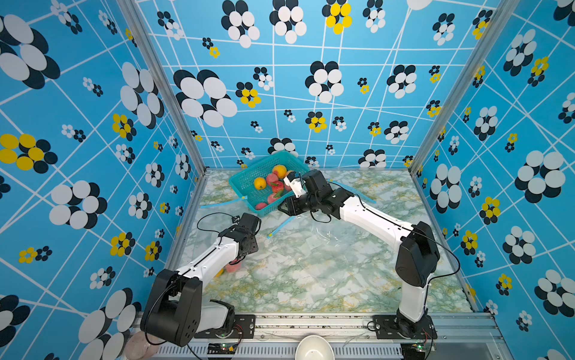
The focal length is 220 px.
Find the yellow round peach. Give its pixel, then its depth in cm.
(260, 183), 110.2 cm
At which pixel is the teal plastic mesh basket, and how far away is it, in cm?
(244, 181), 110.4 cm
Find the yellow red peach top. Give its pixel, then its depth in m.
(279, 170), 1.142 m
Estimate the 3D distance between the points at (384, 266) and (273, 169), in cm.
68.6
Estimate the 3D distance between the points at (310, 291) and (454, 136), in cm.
89.1
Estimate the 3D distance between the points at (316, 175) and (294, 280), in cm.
44.7
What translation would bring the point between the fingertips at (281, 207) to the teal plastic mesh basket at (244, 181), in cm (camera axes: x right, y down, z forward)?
-20.4, -10.4, 27.3
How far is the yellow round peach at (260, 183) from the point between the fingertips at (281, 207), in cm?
31.3
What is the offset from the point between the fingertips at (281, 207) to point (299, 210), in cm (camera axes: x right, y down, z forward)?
6.4, 0.6, -8.1
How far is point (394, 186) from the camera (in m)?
1.155
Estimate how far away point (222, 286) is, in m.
0.845
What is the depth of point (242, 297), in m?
0.818
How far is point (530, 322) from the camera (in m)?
0.653
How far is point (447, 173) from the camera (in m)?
1.002
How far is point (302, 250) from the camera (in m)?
0.929
